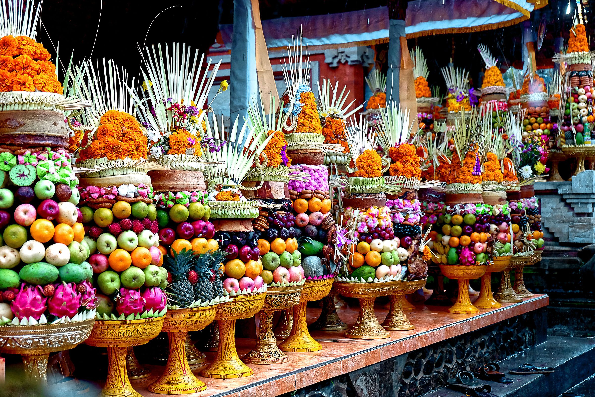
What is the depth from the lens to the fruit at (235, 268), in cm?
361.7
